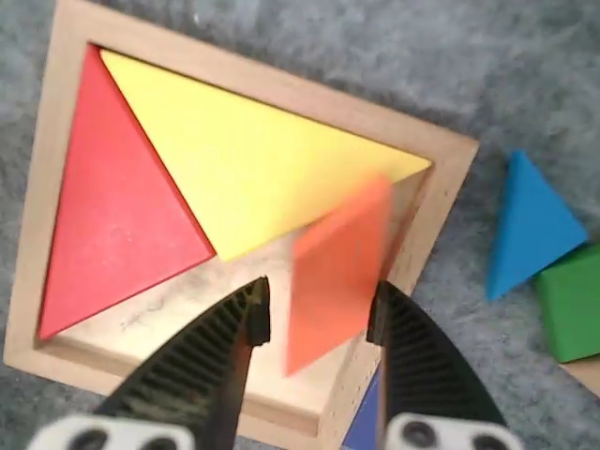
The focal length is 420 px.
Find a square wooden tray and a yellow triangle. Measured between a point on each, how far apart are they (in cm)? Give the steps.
Square wooden tray: at (281, 99), depth ≈ 12.0 cm
Yellow triangle: at (253, 170), depth ≈ 12.6 cm
Difference across the image ≈ 2.1 cm
Depth difference = 12.6 - 12.0 = 0.6 cm
Straight-line distance = √(difference across the image² + depth difference²) = √(2.1² + 0.6²) = 2.2 cm
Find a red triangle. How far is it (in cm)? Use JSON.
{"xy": [112, 226], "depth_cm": 13.3}
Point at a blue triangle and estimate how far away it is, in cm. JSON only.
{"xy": [534, 219], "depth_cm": 12.7}
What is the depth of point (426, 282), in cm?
14.5
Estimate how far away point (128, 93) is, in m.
0.12
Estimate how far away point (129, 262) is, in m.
0.14
